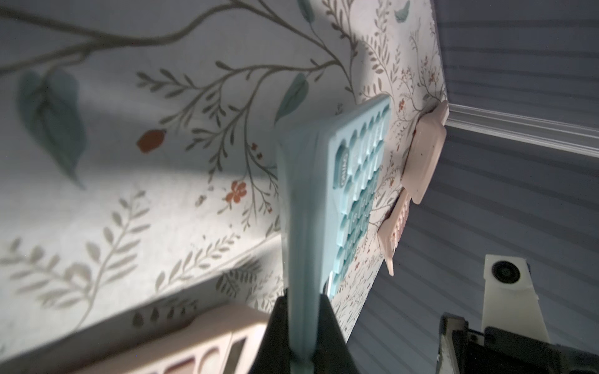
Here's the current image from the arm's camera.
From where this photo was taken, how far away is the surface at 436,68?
29 centimeters

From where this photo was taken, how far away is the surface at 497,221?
48 centimeters

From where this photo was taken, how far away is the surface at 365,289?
51 centimeters

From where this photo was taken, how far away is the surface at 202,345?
11 centimeters

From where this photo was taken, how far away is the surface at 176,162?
9 centimeters

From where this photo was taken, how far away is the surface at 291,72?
11 centimeters

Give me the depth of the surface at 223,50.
8 centimeters

